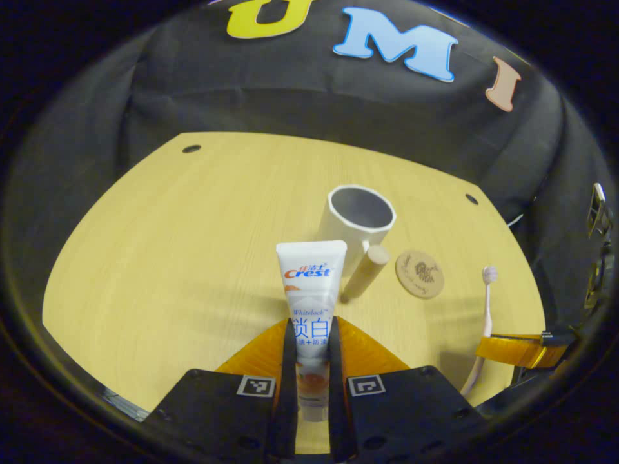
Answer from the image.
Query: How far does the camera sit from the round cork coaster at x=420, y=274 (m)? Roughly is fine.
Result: 0.31 metres
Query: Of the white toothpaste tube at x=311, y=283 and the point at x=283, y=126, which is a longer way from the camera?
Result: The point at x=283, y=126
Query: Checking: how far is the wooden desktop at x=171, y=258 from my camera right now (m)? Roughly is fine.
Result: 0.27 metres
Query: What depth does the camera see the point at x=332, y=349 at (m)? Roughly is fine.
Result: 0.10 metres
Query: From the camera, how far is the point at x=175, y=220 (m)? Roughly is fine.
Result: 0.32 metres
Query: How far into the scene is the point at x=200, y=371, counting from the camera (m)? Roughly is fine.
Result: 0.06 metres
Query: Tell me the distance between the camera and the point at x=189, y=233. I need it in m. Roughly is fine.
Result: 0.31 metres
